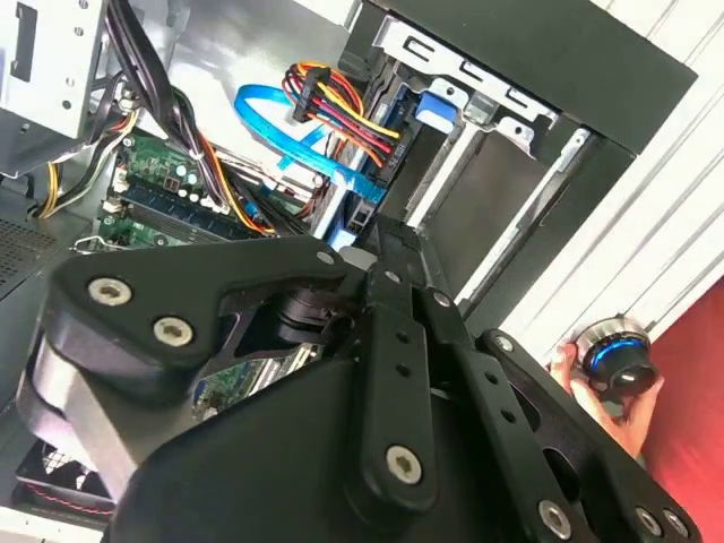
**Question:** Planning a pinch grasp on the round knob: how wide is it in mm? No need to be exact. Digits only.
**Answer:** 65

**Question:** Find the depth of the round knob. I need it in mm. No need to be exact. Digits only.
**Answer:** 437

